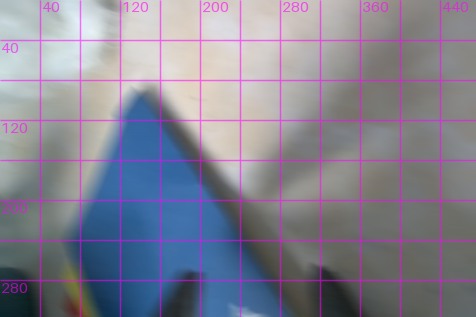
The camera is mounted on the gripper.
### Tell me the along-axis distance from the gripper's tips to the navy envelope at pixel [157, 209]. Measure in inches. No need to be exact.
2

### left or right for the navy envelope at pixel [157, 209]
left

